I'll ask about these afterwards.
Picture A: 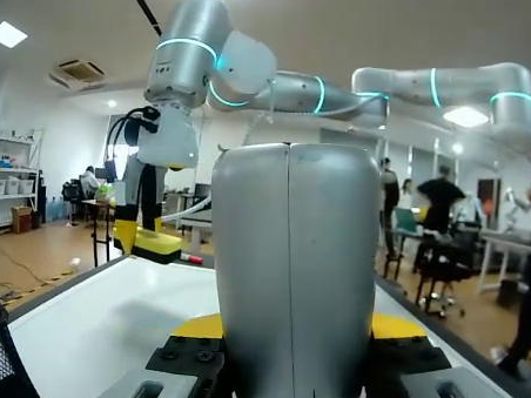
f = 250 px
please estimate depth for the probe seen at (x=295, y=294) The estimated depth of the probe seen at (x=295, y=294) from the camera is 0.06 m.
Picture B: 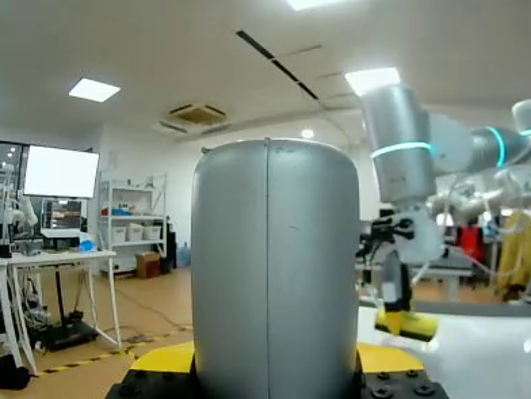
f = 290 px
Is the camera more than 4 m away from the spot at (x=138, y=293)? No.
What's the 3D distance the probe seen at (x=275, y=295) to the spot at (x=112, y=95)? The real-world distance between the probe seen at (x=275, y=295) and the spot at (x=112, y=95) is approximately 4.18 m.
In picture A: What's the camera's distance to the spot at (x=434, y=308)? The spot at (x=434, y=308) lies at roughly 1.87 m from the camera.
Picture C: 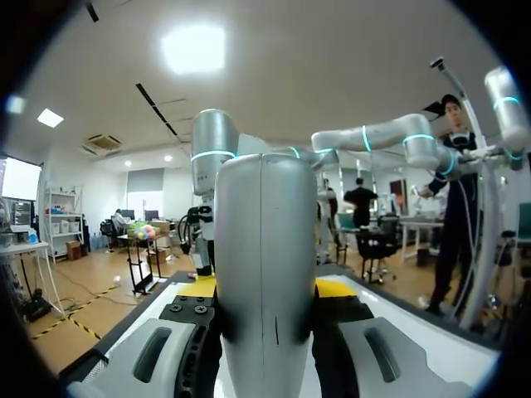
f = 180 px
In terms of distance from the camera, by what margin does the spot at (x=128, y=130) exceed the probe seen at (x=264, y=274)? With the probe seen at (x=264, y=274) set to zero depth, the spot at (x=128, y=130) sits at 2.29 m.
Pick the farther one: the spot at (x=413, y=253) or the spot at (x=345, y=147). Of the spot at (x=413, y=253) and the spot at (x=345, y=147), the one with the larger depth is the spot at (x=413, y=253).
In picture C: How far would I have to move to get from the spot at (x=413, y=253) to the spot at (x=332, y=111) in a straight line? Measured point to point, the spot at (x=413, y=253) and the spot at (x=332, y=111) are 3.13 m apart.
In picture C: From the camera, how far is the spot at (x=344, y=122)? The spot at (x=344, y=122) has a depth from the camera of 2.89 m.
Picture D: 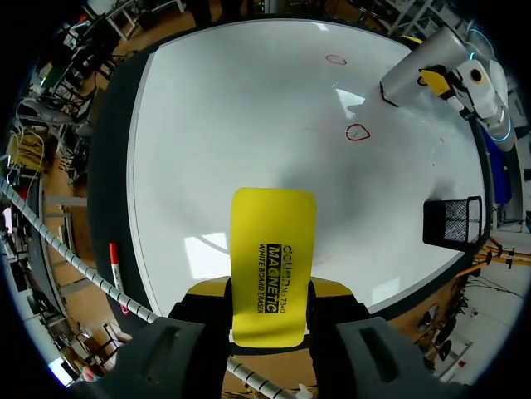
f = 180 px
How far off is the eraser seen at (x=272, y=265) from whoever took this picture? From the lens, the eraser seen at (x=272, y=265) is about 0.09 m away.
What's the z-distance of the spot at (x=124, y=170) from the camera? In this image, the depth of the spot at (x=124, y=170) is roughly 0.21 m.
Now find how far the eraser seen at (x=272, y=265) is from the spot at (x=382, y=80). The distance separating the spot at (x=382, y=80) and the eraser seen at (x=272, y=265) is roughly 0.34 m.
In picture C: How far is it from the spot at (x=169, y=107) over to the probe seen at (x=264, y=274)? Straight-line distance, the spot at (x=169, y=107) to the probe seen at (x=264, y=274): 2.98 m.
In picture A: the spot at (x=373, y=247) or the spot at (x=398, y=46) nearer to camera For the spot at (x=373, y=247) versus the spot at (x=398, y=46), closer to the camera is the spot at (x=373, y=247).
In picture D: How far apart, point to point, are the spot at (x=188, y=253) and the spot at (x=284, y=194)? A string stretched from the spot at (x=188, y=253) to the spot at (x=284, y=194) would measure 0.17 m.
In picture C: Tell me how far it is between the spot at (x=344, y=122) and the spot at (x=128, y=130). The distance separating the spot at (x=344, y=122) and the spot at (x=128, y=130) is roughly 4.18 m.
